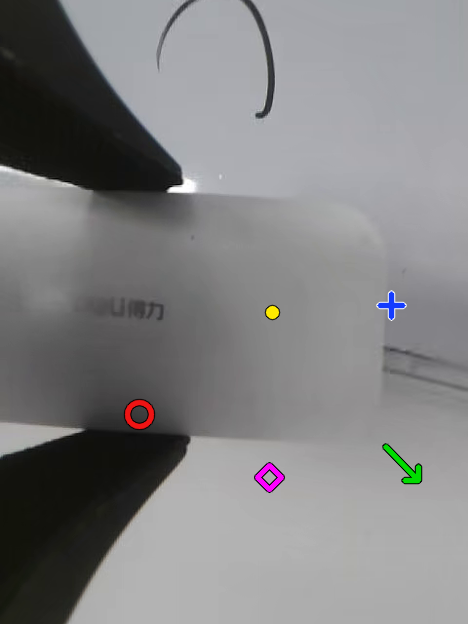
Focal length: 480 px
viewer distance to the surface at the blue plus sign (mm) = 274
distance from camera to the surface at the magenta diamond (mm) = 296
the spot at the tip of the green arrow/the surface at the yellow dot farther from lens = spot at the tip of the green arrow
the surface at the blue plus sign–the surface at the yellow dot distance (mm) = 181
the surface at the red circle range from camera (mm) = 115
